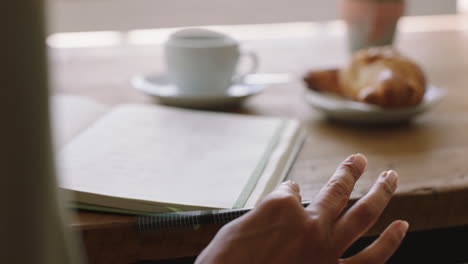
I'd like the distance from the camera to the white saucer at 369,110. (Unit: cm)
105.2
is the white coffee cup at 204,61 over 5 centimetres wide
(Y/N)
Y
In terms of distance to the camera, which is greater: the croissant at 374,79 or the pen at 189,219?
croissant
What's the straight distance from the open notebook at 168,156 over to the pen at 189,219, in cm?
12.3
